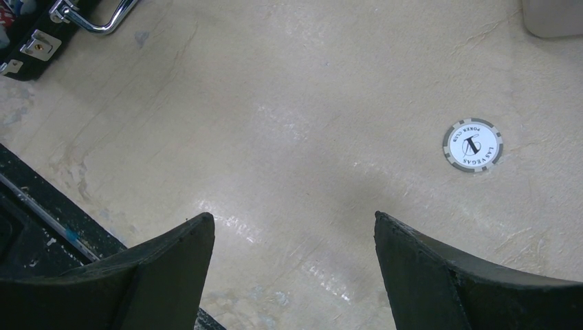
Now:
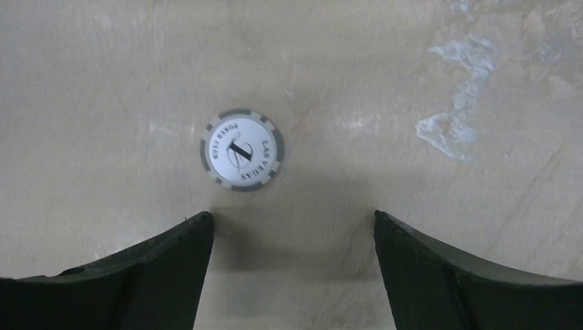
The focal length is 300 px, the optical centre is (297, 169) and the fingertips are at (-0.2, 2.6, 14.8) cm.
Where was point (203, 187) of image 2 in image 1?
[433, 154]
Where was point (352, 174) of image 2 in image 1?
[536, 197]
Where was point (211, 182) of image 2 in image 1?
[440, 154]
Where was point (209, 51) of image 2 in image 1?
[485, 81]
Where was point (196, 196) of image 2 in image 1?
[425, 157]
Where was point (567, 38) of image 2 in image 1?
out of view
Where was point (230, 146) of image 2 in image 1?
[467, 139]
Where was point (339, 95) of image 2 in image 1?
[556, 145]
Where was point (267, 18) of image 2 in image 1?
[534, 79]
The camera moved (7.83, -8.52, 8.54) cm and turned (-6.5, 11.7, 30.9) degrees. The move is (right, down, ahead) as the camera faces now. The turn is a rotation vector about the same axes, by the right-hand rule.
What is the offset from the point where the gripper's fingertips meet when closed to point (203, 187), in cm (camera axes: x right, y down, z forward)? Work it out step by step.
Match in image 1: (433, 154)
Lens distortion: small
With the camera's turn undone = (433, 154) rotated by (6.5, -11.7, -30.9) degrees = (335, 73)
Disparity in x = 335 - 203 = 132 px
Pixels from centre = 335 - 297 = 38 px
Depth = (focal length * move right - pixels from centre * move ahead) / disparity = (300 * 7.83 - 38 * 8.54) / 132 = (2349 - 324.52) / 132 = 2024.48 / 132 = 15.3 cm
Right of the camera = (x - centre x) * depth / focal length = (203 - 297) * 15.3 / 300 = -4.8 cm
Down from the camera = (y - centre y) * depth / focal length = (187 - 169) * 15.3 / 300 = 0.9 cm
From the fingertips = (right, down, depth) - fingertips = (-4.8, 0.9, 15.3) - (-0.2, 2.6, 14.8) = (-4.6, -1.7, 0.5) cm
If I closed now, would that point be between the fingertips? no
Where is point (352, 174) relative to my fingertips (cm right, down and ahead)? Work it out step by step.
Match in image 1: (536, 197)
Lens distortion: small
With the camera's turn undone = (536, 197) rotated by (6.5, -11.7, -30.9) degrees = (429, 65)
Disparity in y = 65 - 174 = -109 px
Pixels from centre = 65 - 169 = -104 px
Depth = (focal length * move down - pixels from centre * move ahead) / disparity = (300 * (-8.52) - (-104) * 8.54) / (-109) = (-2556 - (-888.16)) / (-109) = -1667.84 / (-109) = 15.3 cm
Right of the camera = (x - centre x) * depth / focal length = (352 - 297) * 15.3 / 300 = 2.8 cm
Down from the camera = (y - centre y) * depth / focal length = (174 - 169) * 15.3 / 300 = 0.3 cm
From the fingertips = (right, down, depth) - fingertips = (2.8, 0.3, 15.3) - (-0.2, 2.6, 14.8) = (3.0, -2.3, 0.5) cm
If I closed now, would that point be between the fingertips? no
